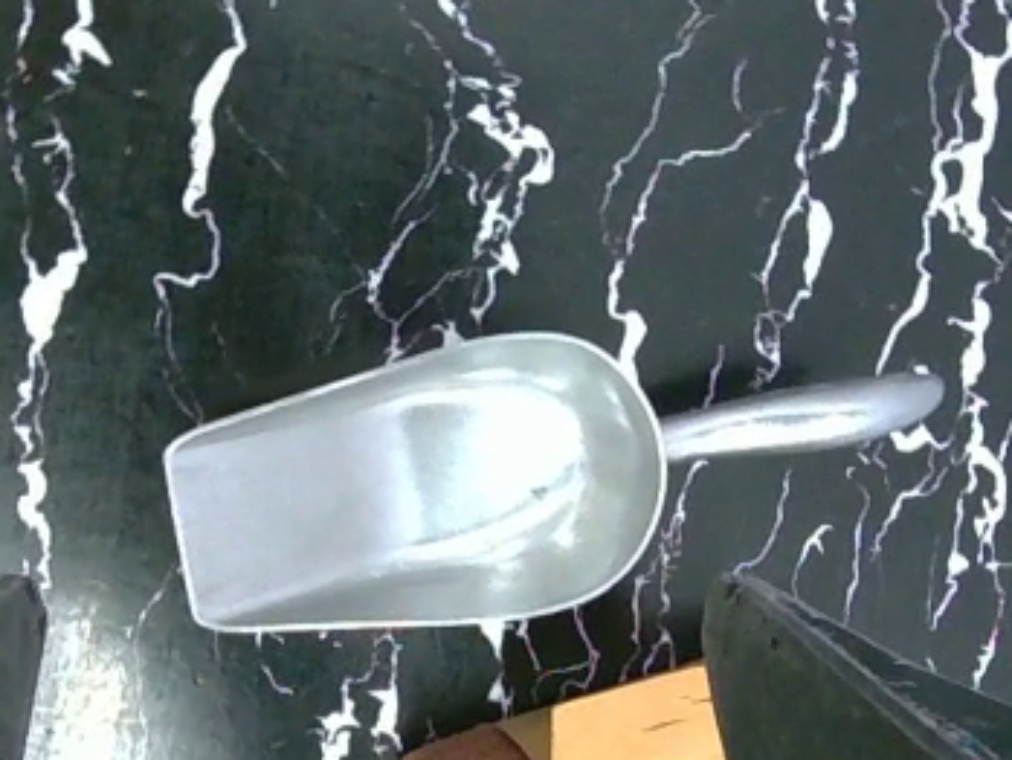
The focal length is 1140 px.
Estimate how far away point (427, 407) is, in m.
0.344
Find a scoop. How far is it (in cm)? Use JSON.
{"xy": [468, 482], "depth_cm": 35.1}
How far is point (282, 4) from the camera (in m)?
0.324
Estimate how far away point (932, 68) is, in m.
0.373
